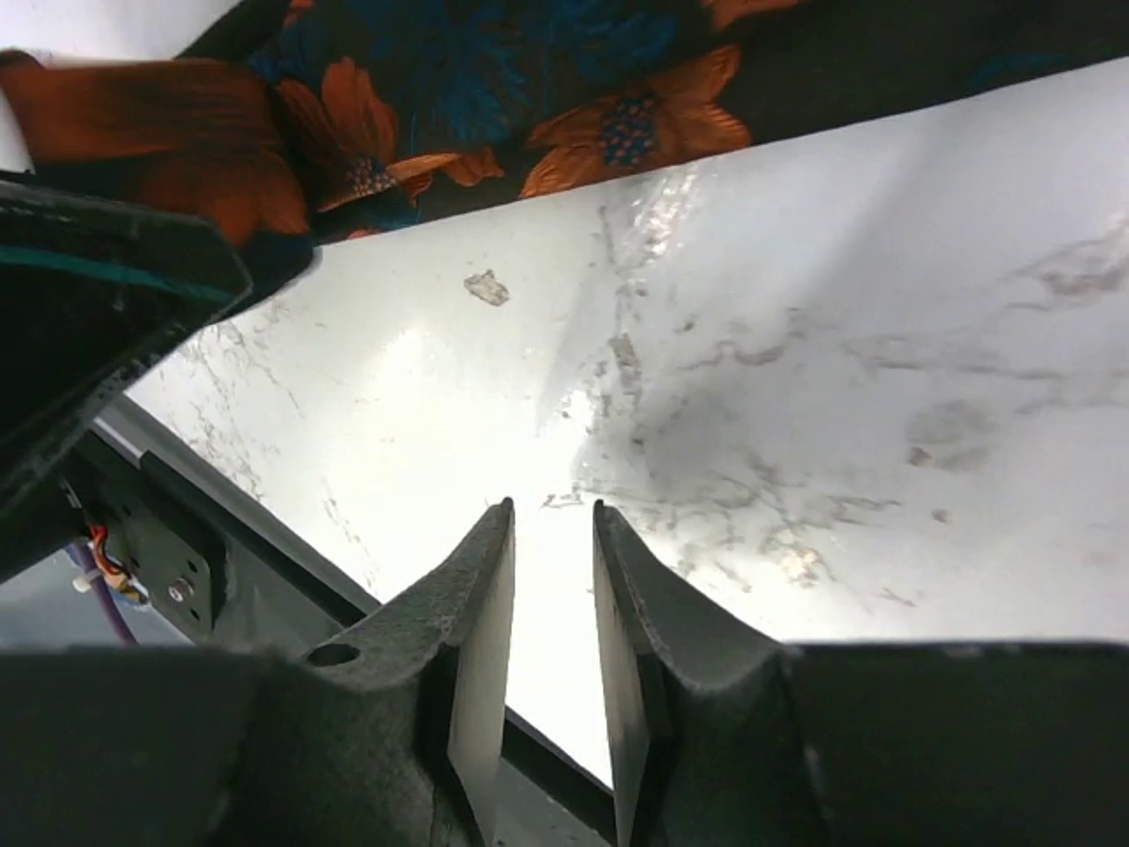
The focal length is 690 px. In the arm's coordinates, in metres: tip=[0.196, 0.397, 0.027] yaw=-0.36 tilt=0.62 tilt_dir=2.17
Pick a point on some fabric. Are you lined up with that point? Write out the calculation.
Fabric: pixel (371, 115)
Spot straight below the gripper: (589, 482)
Gap right in the picture: about -0.036 m
Gap up in the picture: about 0.079 m
Picture right, in the arm's axes = (cos(yaw), sin(yaw)) = (cos(-0.36), sin(-0.36)) = (0.936, -0.352)
Picture up, in the arm's axes = (-sin(yaw), cos(yaw)) = (0.352, 0.936)
Move = gap right * picture right + gap up * picture up = -0.036 * (0.936, -0.352) + 0.079 * (0.352, 0.936) = (-0.006, 0.087) m
New position = tip + move = (0.196, 0.397) + (-0.006, 0.087) = (0.190, 0.484) m
Length of the move = sqrt((-0.006)^2 + 0.087^2) = 0.087 m
Lined up (within 0.02 m)? 0.087 >= 0.02, so no
